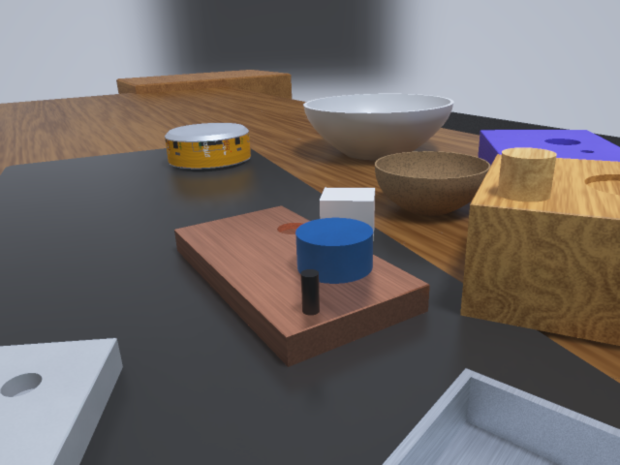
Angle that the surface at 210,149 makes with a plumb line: 0°
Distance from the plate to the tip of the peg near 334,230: 1.9 cm
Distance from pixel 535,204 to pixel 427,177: 19.8 cm
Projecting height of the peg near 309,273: 1.7 cm
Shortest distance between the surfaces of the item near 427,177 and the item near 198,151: 17.0 cm
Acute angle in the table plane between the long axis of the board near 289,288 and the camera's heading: 31°
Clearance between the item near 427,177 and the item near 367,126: 7.5 cm
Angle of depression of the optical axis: 22°
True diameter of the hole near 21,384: 1.3 cm
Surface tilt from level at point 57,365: 0°
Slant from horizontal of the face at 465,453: 0°
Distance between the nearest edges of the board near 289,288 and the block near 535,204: 1.4 cm
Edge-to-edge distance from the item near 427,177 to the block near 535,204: 3.2 cm
